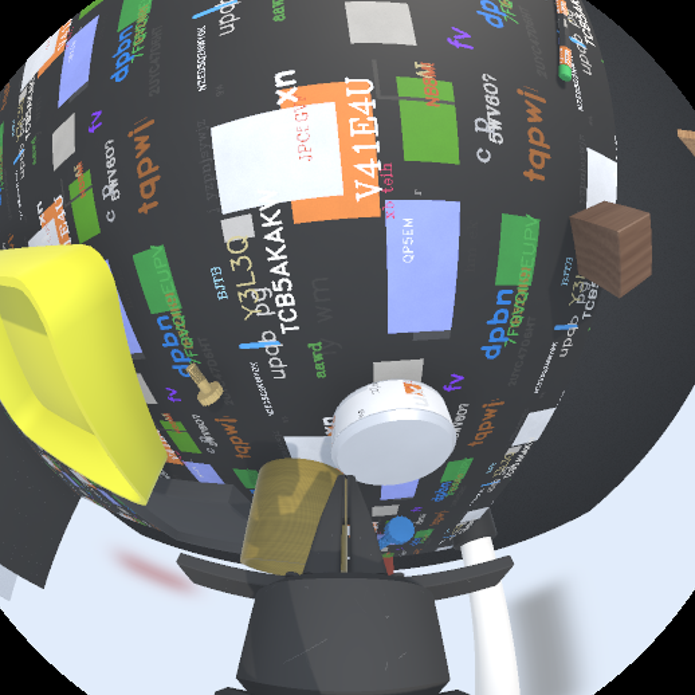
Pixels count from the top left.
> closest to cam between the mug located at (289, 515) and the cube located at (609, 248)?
The cube
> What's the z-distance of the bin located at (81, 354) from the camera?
Approx. 0.103 m
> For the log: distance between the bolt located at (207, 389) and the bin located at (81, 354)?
Approx. 0.091 m
